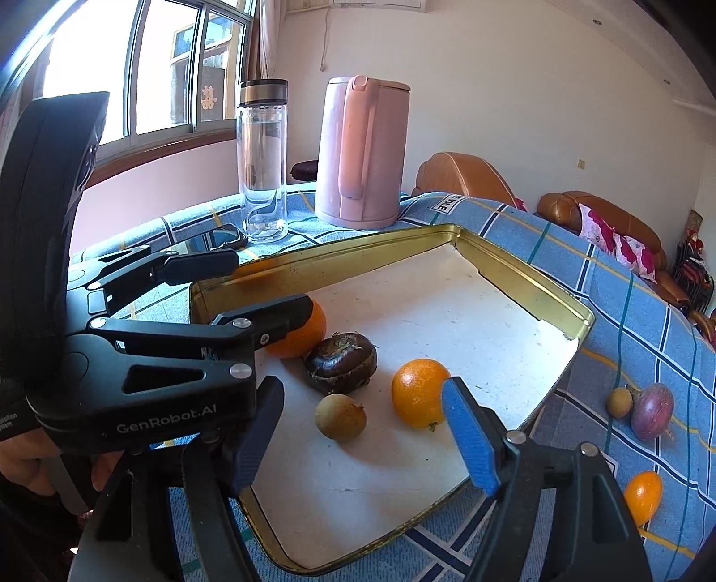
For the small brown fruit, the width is 2.7 centimeters.
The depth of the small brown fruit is 12.7 centimeters.
